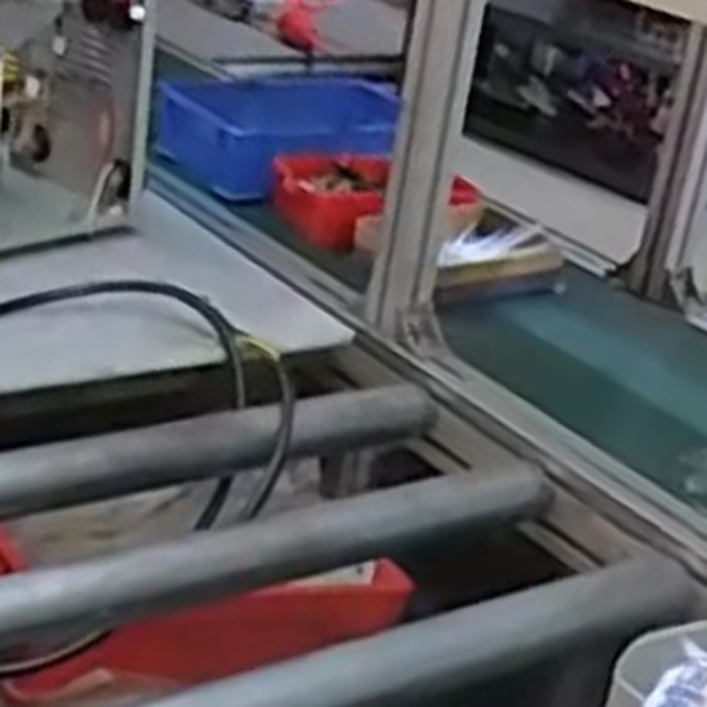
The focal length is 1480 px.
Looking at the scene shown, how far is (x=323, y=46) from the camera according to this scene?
252.5 centimetres

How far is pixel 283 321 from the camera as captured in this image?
1.393m

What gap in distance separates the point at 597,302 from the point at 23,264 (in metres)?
0.575

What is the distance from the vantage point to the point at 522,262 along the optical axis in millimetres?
1492

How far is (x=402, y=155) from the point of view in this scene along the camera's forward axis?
1.302m

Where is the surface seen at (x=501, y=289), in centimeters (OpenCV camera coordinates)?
(14.5, -6.3, 147.5)

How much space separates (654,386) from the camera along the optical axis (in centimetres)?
147.5

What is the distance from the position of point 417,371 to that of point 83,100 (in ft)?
1.661

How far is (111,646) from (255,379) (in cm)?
27.2

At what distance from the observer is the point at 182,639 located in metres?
1.190

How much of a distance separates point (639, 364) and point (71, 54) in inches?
25.68

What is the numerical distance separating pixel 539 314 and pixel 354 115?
0.487m

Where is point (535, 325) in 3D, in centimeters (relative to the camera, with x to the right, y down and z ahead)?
(17.8, -2.7, 147.0)

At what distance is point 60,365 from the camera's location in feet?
4.112

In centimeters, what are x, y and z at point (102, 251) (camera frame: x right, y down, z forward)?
(-24.2, -9.8, 141.6)

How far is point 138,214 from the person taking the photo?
1502 mm

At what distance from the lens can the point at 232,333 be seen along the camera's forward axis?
128.2 cm
